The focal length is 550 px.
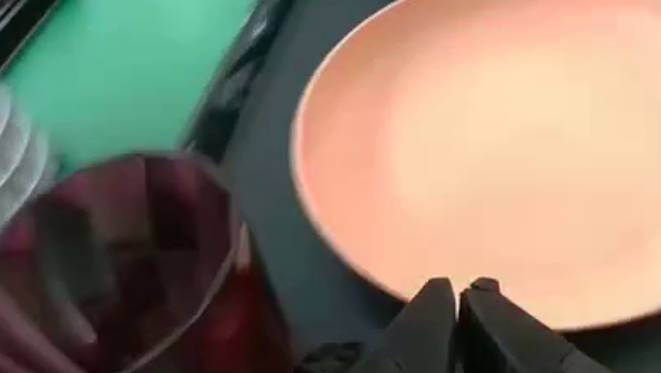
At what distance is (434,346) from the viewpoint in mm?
72

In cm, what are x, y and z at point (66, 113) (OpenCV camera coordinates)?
(-19.6, -5.4, 44.4)

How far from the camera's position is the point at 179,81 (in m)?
0.444

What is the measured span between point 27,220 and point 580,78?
0.308m

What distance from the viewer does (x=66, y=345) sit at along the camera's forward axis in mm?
220

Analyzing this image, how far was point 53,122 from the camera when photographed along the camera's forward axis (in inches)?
17.33

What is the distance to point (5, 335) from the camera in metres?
0.197

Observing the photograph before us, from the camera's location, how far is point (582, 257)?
0.259 metres

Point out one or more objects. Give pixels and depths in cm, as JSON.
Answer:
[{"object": "cup", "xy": [98, 286], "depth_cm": 23.1}]

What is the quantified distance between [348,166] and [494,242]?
9.7 cm

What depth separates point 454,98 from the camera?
13.90 inches

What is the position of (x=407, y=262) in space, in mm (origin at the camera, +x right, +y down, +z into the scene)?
(40, 38, 273)

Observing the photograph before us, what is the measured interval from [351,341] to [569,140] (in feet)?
0.572

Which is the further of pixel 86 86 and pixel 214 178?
pixel 86 86

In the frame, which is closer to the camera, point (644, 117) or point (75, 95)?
point (644, 117)

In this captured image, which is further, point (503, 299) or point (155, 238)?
point (155, 238)

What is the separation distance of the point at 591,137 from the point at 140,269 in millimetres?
252

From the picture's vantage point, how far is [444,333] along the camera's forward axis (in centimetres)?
7.7
